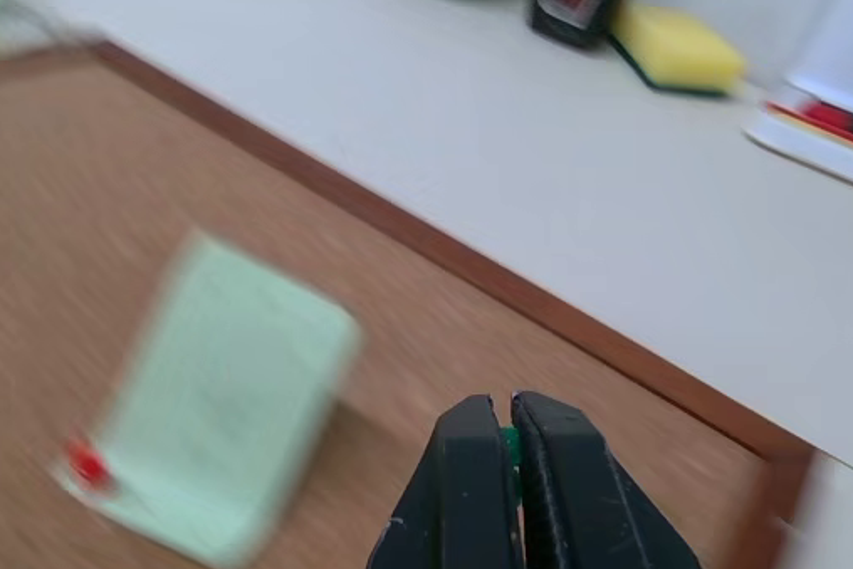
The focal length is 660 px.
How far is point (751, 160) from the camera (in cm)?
42.5
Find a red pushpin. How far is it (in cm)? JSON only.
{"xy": [84, 460], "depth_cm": 16.8}
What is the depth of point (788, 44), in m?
0.518
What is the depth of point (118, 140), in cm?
27.7
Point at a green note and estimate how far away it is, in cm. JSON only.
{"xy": [212, 430], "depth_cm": 17.6}
